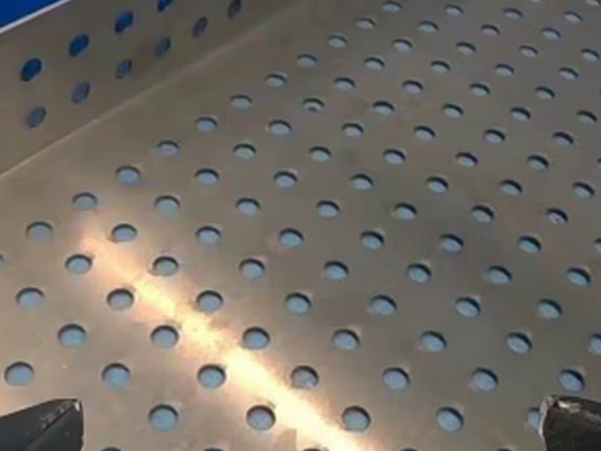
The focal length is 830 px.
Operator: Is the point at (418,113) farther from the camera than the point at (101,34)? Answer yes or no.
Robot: yes
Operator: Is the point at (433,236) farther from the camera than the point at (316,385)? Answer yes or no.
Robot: yes
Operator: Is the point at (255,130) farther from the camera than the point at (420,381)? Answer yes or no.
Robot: yes
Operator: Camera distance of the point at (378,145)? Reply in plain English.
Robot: The depth is 265 millimeters.
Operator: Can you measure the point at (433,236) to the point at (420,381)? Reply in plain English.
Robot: It comes to 51 millimeters.
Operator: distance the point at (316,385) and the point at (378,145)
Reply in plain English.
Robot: Around 92 millimeters, point to point.
